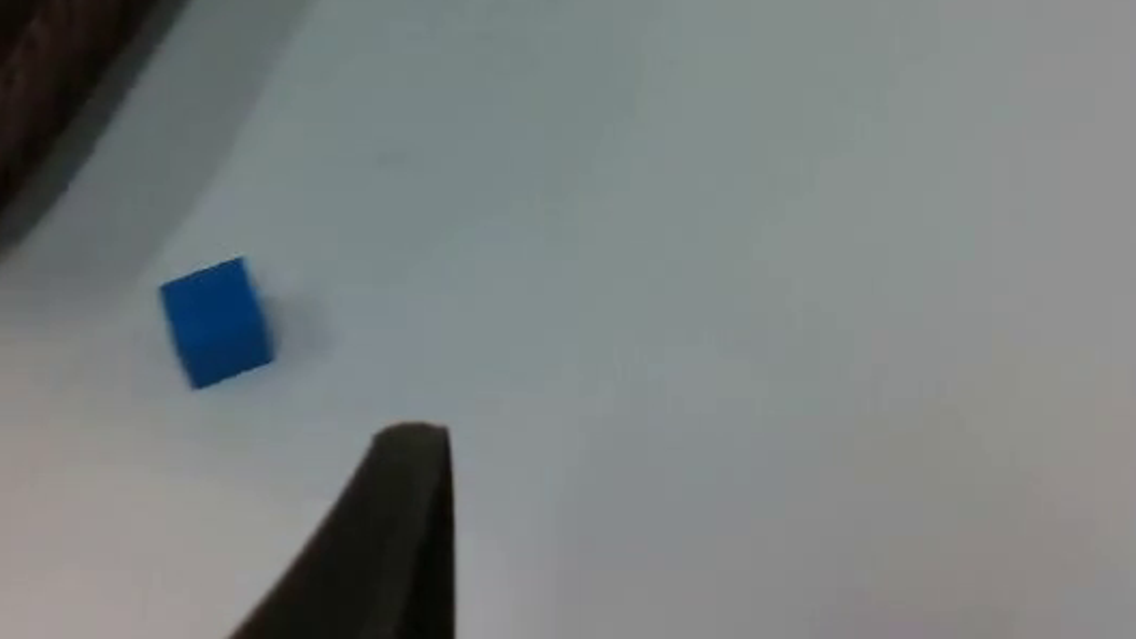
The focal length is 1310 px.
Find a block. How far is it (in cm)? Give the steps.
Position in the image: (216, 317)
Edges: (197, 271), (235, 372)
Size in the image = √((235 - 197)² + (372 - 271)²) = 108 px
True size ≈ 3.6 cm
Distance from the camera = focal length × true size / size in the image = 1310 × 3.6 / 108 = 43.7 cm
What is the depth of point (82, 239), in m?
0.486
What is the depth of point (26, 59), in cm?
45.9
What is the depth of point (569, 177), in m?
0.495
